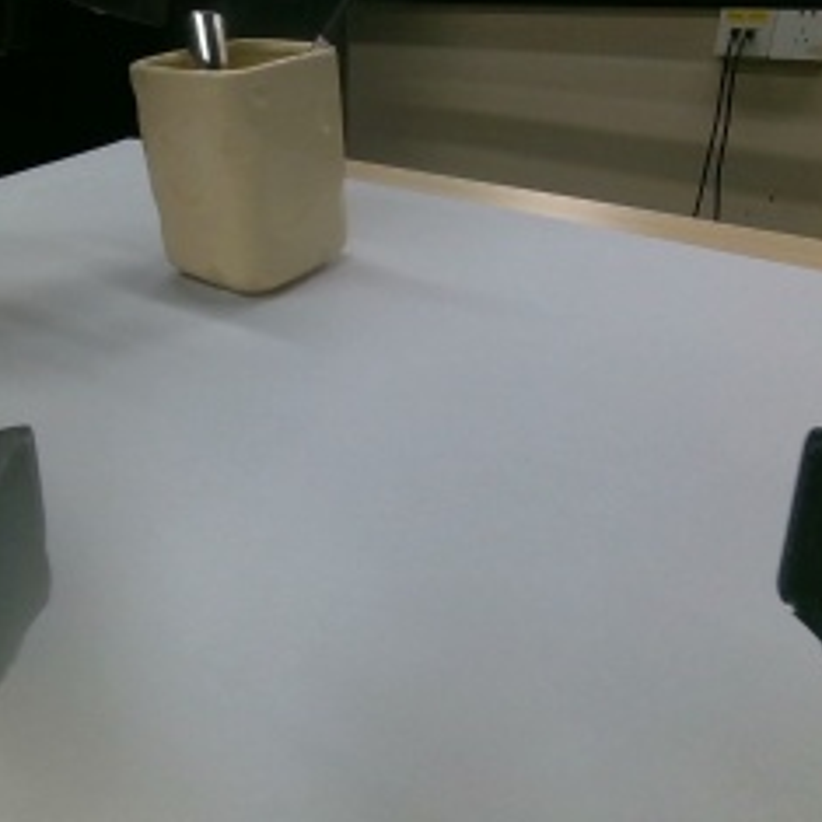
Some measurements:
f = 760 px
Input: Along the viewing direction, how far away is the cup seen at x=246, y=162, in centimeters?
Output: Roughly 35 cm.
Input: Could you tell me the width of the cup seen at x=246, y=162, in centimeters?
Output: Roughly 10 cm.
